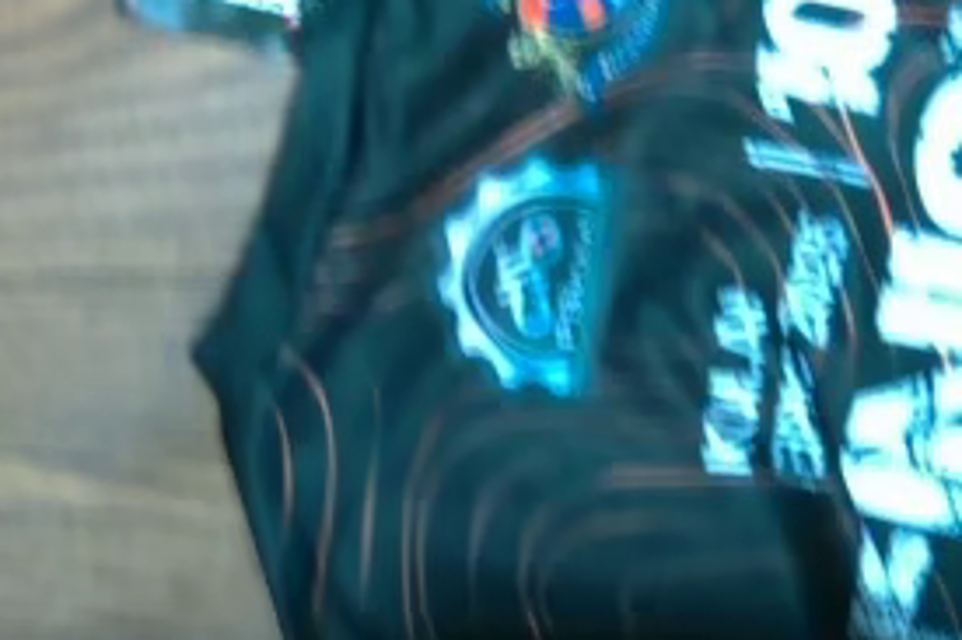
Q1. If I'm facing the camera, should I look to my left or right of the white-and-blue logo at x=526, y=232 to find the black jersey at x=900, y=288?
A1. left

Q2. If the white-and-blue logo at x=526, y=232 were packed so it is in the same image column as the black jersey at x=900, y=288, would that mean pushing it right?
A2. yes

